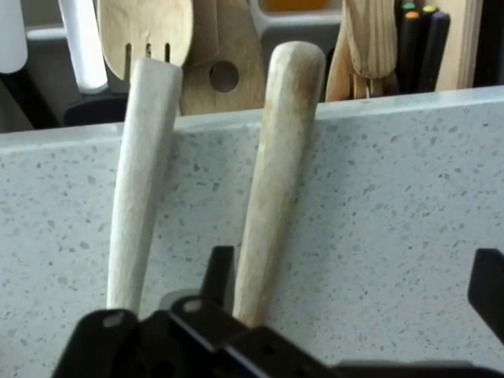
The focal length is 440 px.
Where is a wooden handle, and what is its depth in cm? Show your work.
Pixel: (273, 186)
Edge pixels: (252, 180), (297, 187)
Span in the image = √((297 - 252)² + (187 - 180)²) = 46 px
Real span ≈ 2.1 cm
Depth = focal length × real span / span in the image = 440 × 2.1 / 46 = 20.1 cm
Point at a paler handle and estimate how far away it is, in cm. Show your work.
Pixel: (132, 198)
Edge pixels: (115, 181), (162, 189)
Span in the image = √((162 - 115)² + (189 - 181)²) = 48 px
Real span ≈ 2.0 cm
Depth = focal length × real span / span in the image = 440 × 2.0 / 48 = 18.3 cm
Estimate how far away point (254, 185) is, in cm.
20.9
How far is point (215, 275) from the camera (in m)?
0.14
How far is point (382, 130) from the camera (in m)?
0.22
